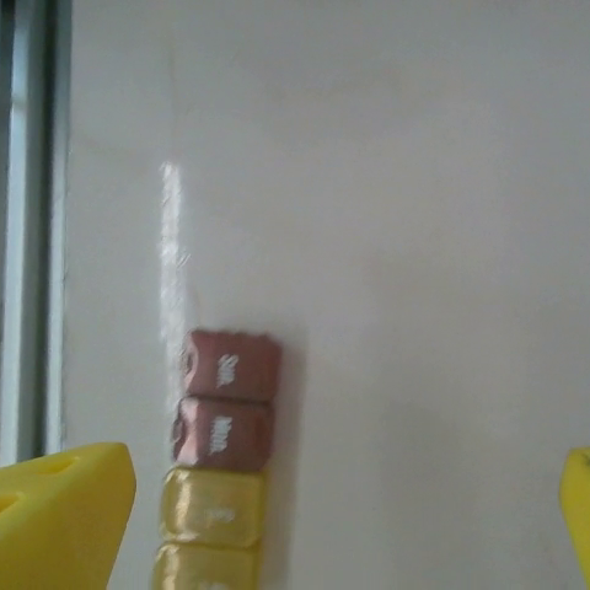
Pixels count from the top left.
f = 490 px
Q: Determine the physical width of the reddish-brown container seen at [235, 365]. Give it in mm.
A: Something like 27 millimeters.
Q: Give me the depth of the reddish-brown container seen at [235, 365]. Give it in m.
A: 0.203 meters or so.
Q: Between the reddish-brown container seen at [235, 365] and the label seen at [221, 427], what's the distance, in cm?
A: Straight line: 2.6 centimeters.
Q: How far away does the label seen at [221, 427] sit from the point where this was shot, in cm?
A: Close to 19.9 centimeters.
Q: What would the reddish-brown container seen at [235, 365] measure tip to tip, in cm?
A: I'd say 4.0 centimeters.
